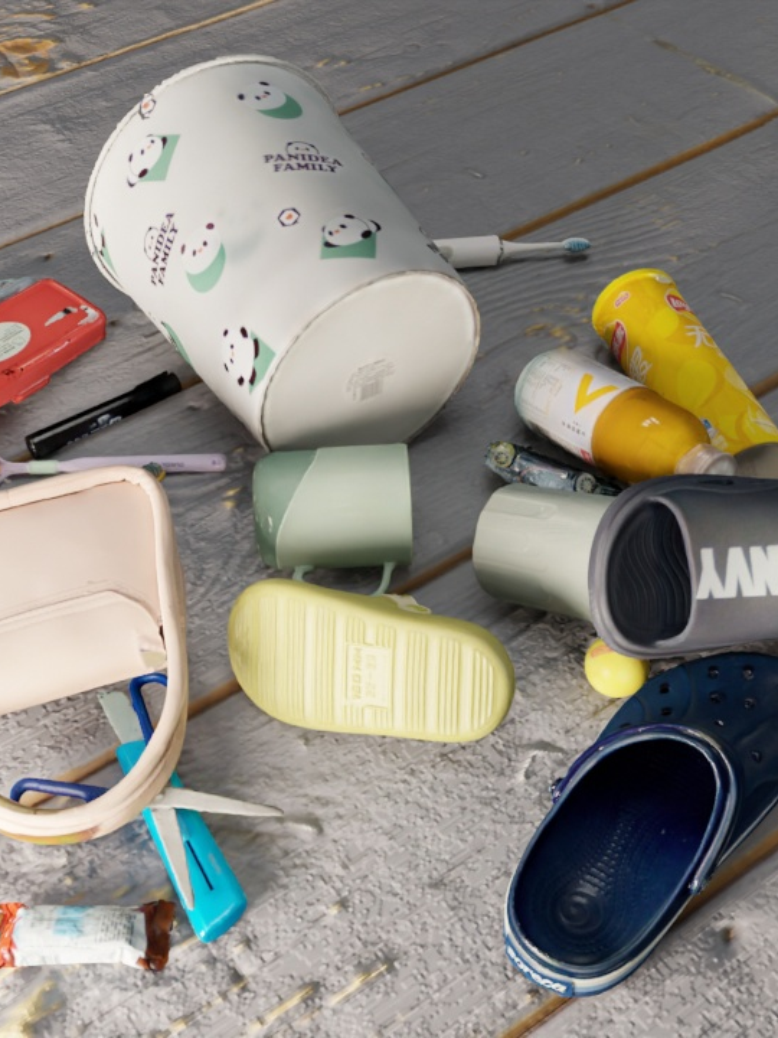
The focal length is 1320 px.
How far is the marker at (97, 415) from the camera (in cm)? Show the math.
Opposite edges: (28, 451), (180, 381)
Real size parallel to the image plane ≈ 13.2 cm
Apparent size = √((180 − 28)² + (451 − 381)²) = 167 px
Distance = focal length × real size / apparent size = 1320 × 13.2 / 167 = 104.3 cm
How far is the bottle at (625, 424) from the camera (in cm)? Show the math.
Opposite edges: (528, 362), (734, 474)
Real size parallel to the image plane ≈ 16.7 cm
Apparent size = √((734 − 528)² + (474 − 362)²) = 234 px
Distance = focal length × real size / apparent size = 1320 × 16.7 / 234 = 94.2 cm
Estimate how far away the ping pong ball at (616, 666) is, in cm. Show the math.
Opposite edges: (584, 655), (644, 683)
Real size parallel to the image plane ≈ 4.2 cm
Apparent size = √((644 − 584)² + (683 − 655)²) = 66 px
Distance = focal length × real size / apparent size = 1320 × 4.2 / 66 = 84.0 cm
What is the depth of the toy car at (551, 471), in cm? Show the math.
Opposite edges: (485, 455), (621, 489)
Real size parallel to the image plane ≈ 10.1 cm
Apparent size = √((621 − 485)² + (489 − 455)²) = 140 px
Distance = focal length × real size / apparent size = 1320 × 10.1 / 140 = 95.2 cm
